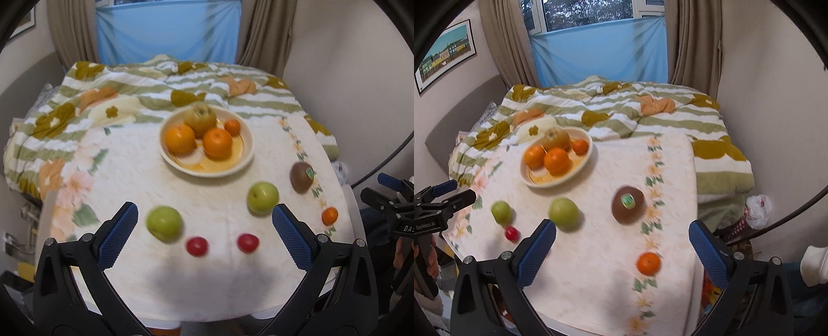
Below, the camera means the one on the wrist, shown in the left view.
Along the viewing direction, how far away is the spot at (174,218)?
approx. 8.1 inches

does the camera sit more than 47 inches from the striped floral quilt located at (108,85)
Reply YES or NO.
NO

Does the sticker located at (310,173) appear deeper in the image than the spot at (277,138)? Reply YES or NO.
NO

